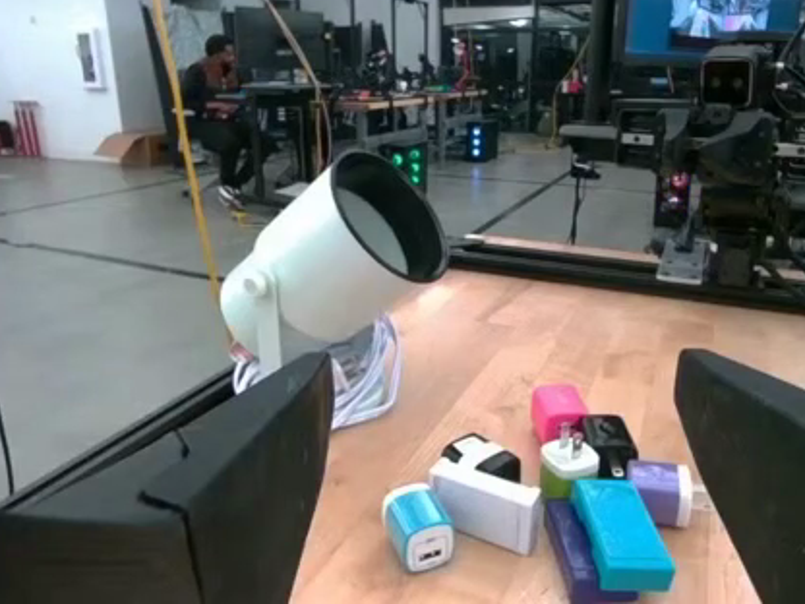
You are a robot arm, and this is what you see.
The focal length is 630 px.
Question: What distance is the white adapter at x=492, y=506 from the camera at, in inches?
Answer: 13.5 in from the camera.

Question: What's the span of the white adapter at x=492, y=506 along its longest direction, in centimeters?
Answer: Maybe 6.4 cm.

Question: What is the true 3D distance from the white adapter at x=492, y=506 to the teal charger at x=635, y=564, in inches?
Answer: ~3.1 in

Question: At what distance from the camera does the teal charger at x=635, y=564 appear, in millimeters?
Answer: Looks like 298 mm.

